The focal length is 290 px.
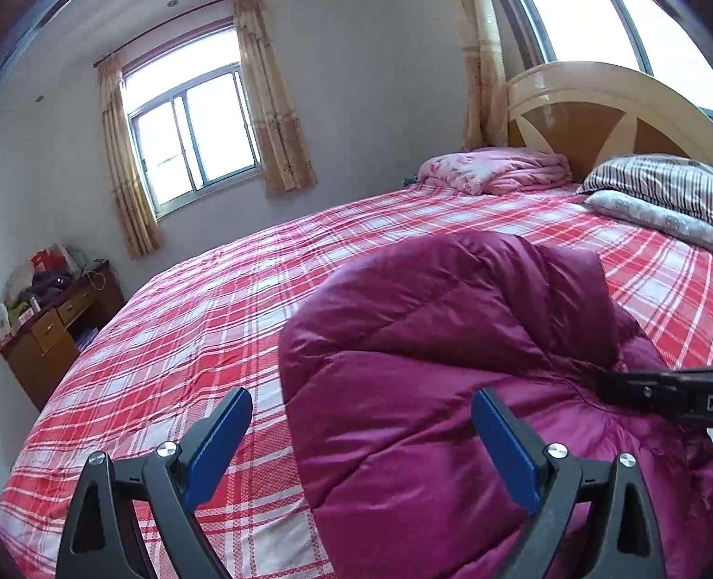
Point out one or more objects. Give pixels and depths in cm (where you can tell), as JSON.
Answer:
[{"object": "magenta puffer jacket", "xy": [450, 361], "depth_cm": 14.8}, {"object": "headboard", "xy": [603, 111]}, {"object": "cluttered wooden desk", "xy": [52, 329]}, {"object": "wide bed", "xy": [182, 343], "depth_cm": 42.9}]

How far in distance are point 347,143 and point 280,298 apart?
5.968ft

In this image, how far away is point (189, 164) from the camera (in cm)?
178.6

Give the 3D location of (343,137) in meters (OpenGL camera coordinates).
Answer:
(-0.096, 1.128, -1.906)

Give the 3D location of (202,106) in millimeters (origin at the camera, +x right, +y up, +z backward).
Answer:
(-1187, 1444, -1641)

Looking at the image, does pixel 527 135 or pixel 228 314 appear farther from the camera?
pixel 527 135

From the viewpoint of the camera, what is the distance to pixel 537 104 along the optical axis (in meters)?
0.869

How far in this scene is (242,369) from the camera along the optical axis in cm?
32.6

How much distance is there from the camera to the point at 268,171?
1.830 m

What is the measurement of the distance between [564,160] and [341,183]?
5.039 feet

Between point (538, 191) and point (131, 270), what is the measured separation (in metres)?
2.677

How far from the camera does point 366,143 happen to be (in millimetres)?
1954

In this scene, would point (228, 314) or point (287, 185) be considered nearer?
point (228, 314)

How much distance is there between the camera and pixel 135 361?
41.1 cm

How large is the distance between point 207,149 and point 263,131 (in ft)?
1.656

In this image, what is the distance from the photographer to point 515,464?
6.6 centimetres

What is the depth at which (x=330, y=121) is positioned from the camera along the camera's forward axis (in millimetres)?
1841

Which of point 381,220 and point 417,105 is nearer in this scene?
point 381,220
